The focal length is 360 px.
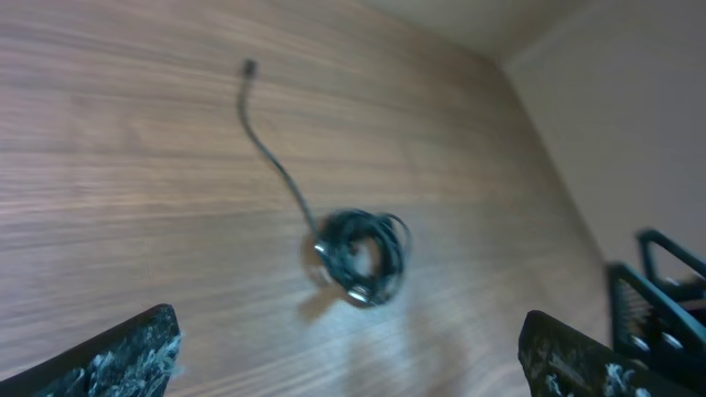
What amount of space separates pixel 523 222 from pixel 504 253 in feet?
0.394

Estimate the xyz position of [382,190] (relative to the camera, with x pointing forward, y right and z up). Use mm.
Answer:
(439, 35, 11)

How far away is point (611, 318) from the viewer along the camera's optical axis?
0.970 ft

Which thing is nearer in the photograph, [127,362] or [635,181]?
[127,362]

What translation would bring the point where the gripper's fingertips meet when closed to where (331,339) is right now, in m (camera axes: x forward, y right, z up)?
(0.216, -0.019, -0.088)

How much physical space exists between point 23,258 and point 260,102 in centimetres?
23.9

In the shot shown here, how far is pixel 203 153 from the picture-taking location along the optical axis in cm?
31.2

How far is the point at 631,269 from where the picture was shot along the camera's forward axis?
288mm

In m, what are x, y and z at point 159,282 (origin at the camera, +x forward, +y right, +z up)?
(0.249, -0.136, -0.058)

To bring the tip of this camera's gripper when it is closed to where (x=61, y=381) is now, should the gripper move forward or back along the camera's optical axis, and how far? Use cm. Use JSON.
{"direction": "back", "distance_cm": 3.7}

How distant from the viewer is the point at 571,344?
0.075 metres

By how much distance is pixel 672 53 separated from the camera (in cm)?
71.9

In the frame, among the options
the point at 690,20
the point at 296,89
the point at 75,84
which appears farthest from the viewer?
the point at 690,20

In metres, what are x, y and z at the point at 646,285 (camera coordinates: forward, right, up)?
(0.279, 0.231, -0.068)

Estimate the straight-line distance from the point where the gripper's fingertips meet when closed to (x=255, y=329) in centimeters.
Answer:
20.6

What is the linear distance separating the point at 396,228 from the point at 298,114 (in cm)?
17.4

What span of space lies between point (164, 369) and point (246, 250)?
21.3 centimetres

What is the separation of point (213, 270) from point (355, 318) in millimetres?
138

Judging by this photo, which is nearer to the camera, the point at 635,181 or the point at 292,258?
the point at 292,258

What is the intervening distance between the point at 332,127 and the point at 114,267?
271mm

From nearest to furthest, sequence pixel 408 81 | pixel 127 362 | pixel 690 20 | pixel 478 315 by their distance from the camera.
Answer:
1. pixel 127 362
2. pixel 478 315
3. pixel 408 81
4. pixel 690 20

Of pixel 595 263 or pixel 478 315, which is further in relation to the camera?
pixel 595 263

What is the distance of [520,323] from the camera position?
1.632 ft

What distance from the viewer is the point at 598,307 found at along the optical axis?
0.682 meters

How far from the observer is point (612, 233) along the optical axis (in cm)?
80.2

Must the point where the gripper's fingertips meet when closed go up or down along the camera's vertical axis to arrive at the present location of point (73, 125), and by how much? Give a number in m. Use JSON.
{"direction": "up", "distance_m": 0.088}

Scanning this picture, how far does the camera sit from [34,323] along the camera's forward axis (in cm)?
20.2
